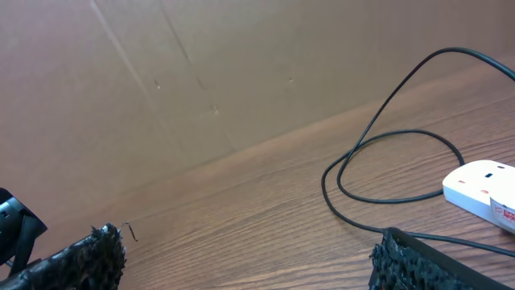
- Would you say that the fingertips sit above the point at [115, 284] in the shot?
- Yes.
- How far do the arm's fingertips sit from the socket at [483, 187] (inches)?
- 11.2 in.
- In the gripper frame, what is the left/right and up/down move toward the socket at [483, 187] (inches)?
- 9.0 in to the right, 3.0 in down.
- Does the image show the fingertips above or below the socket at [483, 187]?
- Below.
